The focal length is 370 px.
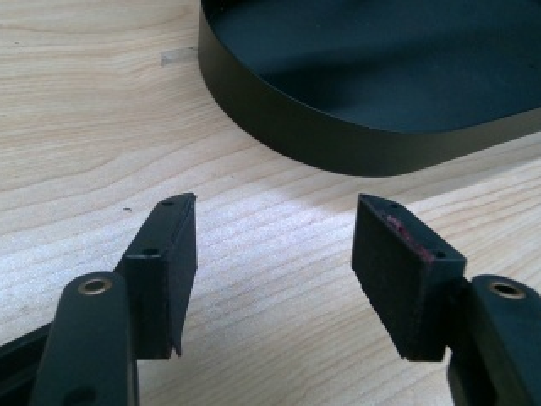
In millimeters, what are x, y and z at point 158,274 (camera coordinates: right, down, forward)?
(-22, 14, 71)

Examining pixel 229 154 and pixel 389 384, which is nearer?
pixel 389 384

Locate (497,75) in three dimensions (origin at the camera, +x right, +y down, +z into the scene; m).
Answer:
(0.136, -0.077, 0.231)

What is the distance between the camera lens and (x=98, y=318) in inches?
2.26

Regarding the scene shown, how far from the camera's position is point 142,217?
13.4 centimetres

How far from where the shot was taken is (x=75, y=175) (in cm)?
13.7

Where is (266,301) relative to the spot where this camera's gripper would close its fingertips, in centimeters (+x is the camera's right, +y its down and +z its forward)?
(-0.2, 2.7, 1.4)

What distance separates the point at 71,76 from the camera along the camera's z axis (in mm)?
161

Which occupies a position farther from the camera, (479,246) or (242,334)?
(479,246)

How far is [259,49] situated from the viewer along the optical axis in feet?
0.65

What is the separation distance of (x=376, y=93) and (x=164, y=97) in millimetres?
109

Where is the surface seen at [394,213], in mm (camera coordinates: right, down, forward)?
(29, 3, 90)

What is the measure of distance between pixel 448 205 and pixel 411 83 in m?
0.08

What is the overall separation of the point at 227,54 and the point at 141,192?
65mm

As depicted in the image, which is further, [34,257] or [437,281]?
[34,257]

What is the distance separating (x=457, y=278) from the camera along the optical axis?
0.07m

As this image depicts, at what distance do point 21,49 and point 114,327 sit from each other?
0.17 m

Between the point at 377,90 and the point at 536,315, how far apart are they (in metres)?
0.16

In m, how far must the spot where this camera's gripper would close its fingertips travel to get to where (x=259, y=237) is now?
0.03

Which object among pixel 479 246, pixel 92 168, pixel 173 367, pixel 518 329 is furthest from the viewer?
pixel 479 246

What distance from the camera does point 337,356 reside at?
0.12 meters

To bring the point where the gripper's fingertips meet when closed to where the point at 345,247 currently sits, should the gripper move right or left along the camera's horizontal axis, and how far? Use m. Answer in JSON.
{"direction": "right", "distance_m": 0.029}

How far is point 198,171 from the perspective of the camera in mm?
150

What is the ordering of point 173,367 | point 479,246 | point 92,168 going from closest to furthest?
point 173,367, point 92,168, point 479,246

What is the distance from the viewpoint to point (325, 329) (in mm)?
128

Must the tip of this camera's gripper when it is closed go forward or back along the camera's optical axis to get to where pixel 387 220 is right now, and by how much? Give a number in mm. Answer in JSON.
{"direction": "back", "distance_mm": 26}

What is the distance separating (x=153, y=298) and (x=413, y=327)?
5.2cm
